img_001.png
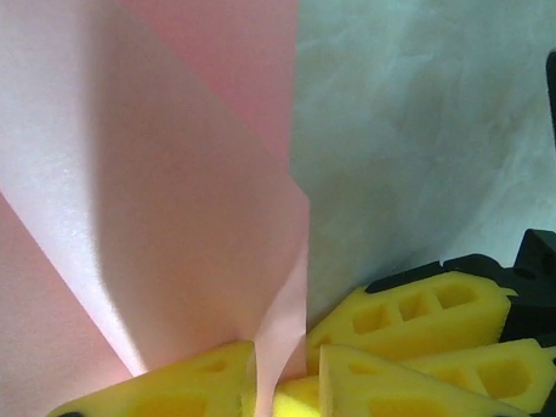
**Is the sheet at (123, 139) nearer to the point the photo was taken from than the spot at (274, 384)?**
yes

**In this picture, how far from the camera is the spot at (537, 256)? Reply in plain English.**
5.6 in, roughly.

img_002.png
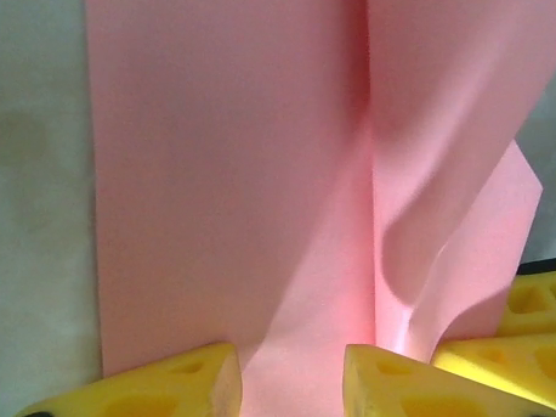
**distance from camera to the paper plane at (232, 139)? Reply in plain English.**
It's roughly 3.1 in from the lens.

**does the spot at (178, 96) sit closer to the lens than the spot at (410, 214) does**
yes

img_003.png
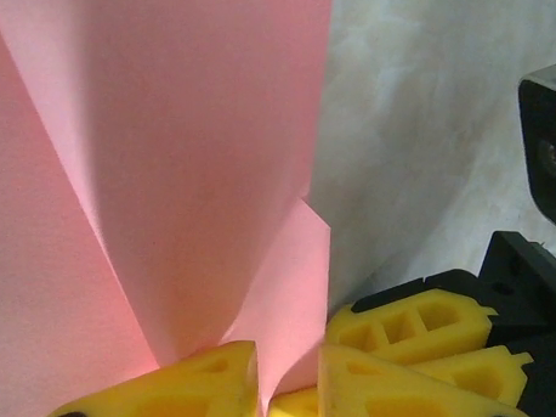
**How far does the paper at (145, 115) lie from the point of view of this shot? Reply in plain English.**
3.2 in from the camera.

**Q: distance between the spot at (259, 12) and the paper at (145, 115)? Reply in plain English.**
Straight line: 1.3 in.

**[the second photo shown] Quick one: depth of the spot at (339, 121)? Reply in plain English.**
3.7 in from the camera.

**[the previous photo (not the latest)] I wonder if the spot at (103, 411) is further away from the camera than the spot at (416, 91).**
no

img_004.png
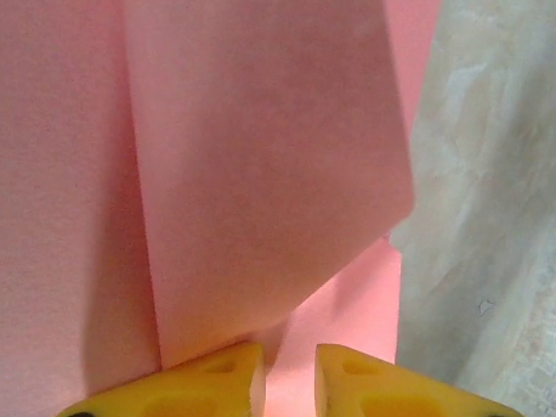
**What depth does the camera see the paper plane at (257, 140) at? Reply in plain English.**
Somewhere near 3.0 in.

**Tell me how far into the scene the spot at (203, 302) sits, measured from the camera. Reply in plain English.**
Around 3.1 in.

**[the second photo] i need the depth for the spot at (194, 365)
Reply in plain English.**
Approximately 3.2 in.

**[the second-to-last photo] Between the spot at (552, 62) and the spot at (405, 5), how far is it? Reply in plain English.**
It's about 6.6 in.

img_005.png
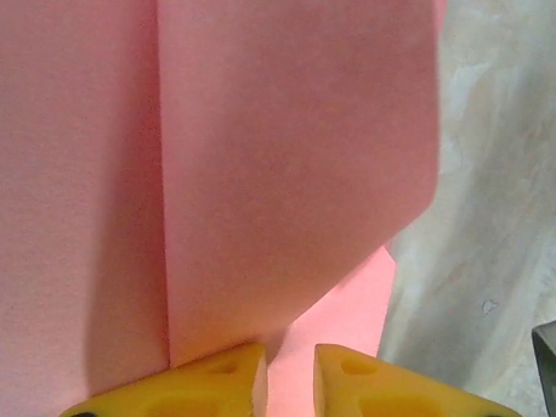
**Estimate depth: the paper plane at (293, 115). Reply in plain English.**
That's 3.1 in.

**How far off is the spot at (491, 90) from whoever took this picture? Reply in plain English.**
Roughly 5.4 in from the viewpoint.

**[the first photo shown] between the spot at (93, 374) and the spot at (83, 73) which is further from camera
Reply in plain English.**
Looks like the spot at (93, 374).

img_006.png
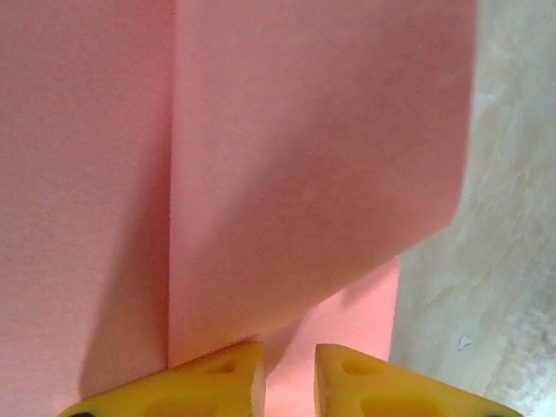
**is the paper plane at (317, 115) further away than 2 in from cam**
yes

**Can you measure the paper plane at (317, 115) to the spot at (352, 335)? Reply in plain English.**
Straight line: 2.3 in.

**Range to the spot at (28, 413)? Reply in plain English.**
The camera is 2.5 in from the spot at (28, 413).

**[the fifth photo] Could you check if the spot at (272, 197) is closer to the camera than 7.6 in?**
yes

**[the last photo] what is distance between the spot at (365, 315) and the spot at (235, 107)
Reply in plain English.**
About 2.8 in.

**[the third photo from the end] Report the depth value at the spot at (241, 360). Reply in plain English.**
The depth is 3.2 in.

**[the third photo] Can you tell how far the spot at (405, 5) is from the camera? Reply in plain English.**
About 5.2 in from the camera.

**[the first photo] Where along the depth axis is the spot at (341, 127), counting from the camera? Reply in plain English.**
Roughly 4.9 in from the viewpoint.

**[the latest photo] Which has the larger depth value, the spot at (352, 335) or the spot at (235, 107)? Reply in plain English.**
The spot at (352, 335) lies farther out.

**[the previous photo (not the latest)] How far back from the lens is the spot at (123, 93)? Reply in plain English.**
2.4 in from the camera.

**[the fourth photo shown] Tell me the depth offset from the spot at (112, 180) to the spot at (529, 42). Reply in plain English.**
I'd say 3.3 in.

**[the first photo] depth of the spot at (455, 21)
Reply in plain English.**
5.6 in from the camera.

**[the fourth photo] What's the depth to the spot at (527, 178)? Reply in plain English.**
7.2 in from the camera.

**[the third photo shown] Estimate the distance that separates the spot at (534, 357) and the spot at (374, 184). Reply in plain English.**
It's about 2.5 in.

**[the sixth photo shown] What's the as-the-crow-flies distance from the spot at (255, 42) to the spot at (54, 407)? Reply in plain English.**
My estimate is 2.4 in.

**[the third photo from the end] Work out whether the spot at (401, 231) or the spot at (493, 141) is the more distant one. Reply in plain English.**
It's the spot at (493, 141).

